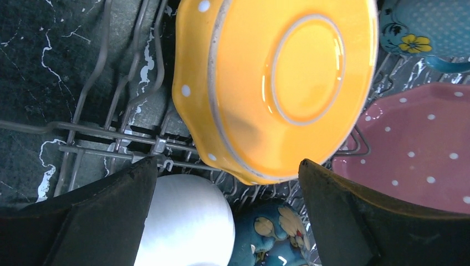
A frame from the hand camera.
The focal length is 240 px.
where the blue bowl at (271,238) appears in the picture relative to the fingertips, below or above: below
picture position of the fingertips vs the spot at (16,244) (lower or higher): higher
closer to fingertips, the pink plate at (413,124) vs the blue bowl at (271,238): blue bowl
